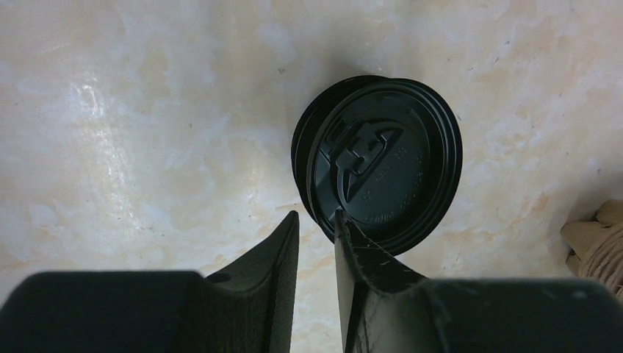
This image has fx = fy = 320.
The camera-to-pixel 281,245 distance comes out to 9.8 cm.
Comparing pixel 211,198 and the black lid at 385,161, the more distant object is pixel 211,198.
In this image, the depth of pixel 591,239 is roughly 26.2 cm.
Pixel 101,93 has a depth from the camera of 17.4 cm.
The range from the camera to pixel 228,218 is 22.0 cm.
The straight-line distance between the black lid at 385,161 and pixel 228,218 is 11.6 cm.
